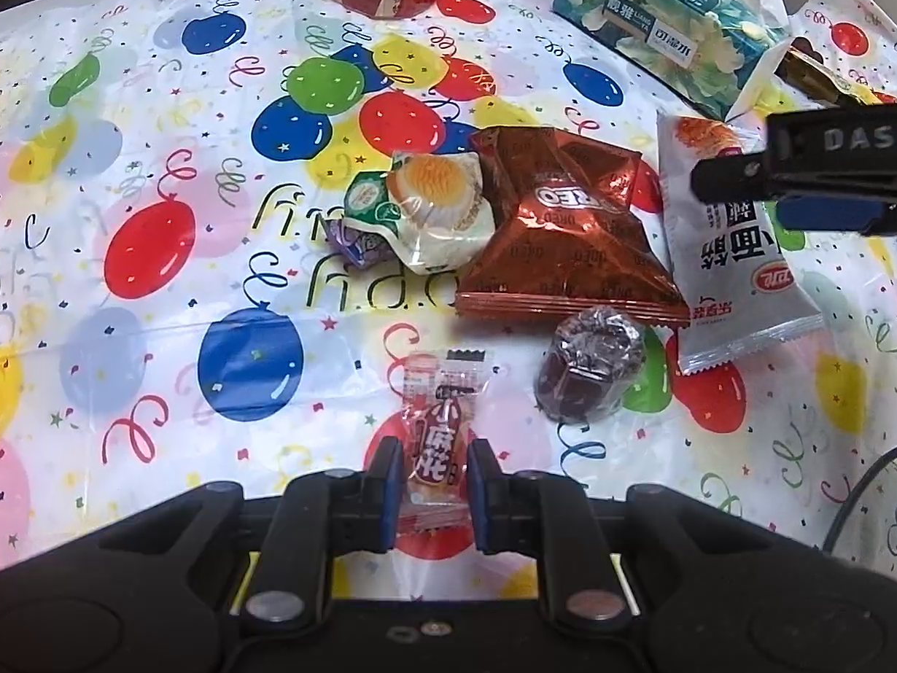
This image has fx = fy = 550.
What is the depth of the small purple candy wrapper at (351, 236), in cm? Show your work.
Actual span ≈ 2.4 cm
Edge pixels: (333, 219), (379, 262)
Span in pixels = √((379 - 333)² + (262 - 219)²) = 63 px
Distance from the camera = focal length × actual span / span in pixels = 550 × 2.4 / 63 = 21.0 cm
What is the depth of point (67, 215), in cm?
20.1
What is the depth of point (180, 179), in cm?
21.9
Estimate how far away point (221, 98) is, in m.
0.25
